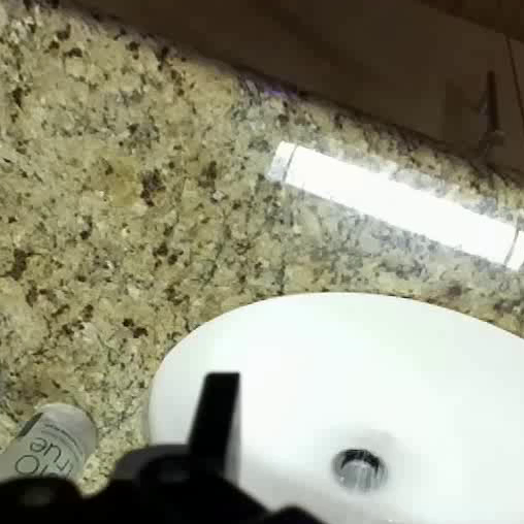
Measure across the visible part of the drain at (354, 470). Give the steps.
Real size ~ 4.5 cm
Edges: (333, 470), (386, 470)
Size in the image = 386 - 333 = 53 px
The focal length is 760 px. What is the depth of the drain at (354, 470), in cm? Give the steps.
Distance from the camera = focal length * real size / size in the image = 760 * 4.5 / 53 = 64.5 cm
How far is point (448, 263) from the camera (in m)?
0.505
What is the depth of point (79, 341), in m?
0.597
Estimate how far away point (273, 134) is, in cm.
48.3
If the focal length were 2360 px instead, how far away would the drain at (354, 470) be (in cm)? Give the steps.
Distance from the camera = focal length * real size / size in the image = 2360 * 4.5 / 53 = 200.4 cm
